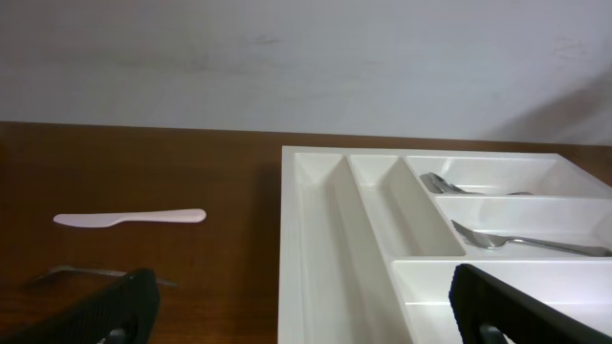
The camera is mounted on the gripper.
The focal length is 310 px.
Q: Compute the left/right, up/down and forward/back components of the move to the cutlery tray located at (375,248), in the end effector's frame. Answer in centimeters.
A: right by 6.6, down by 12.4, forward by 16.5
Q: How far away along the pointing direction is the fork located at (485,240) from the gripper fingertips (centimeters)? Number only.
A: 23.2
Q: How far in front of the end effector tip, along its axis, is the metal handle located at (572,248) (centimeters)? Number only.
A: 22.5
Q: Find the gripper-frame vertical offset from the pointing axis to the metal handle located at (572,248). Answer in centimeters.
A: down by 17.5
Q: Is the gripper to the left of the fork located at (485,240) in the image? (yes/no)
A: yes
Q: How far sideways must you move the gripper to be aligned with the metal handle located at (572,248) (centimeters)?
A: right by 32.3
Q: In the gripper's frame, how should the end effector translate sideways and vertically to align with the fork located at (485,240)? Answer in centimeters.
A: right by 21.8, down by 16.8
